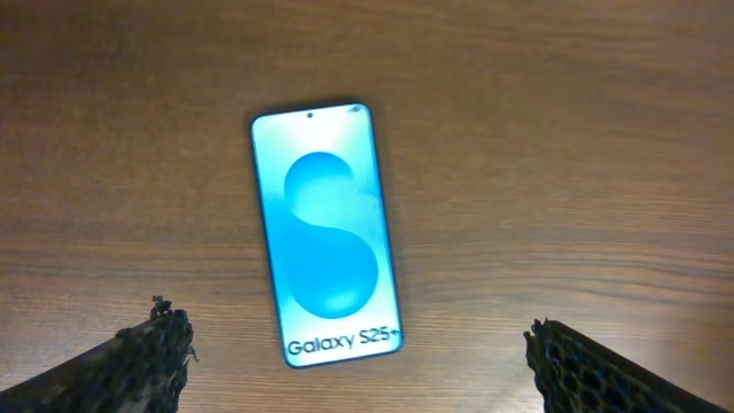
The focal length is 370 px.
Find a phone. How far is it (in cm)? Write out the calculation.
Pixel: (319, 187)
Opposite edges: (308, 109), (345, 359)
Apparent size = sqrt((345 - 308)^2 + (359 - 109)^2) = 253 px
Actual size: about 15.8 cm
Depth = focal length * actual size / apparent size = 370 * 15.8 / 253 = 23.1 cm
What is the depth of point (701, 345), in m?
0.260
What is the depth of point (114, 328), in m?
0.229
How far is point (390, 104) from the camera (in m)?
0.244
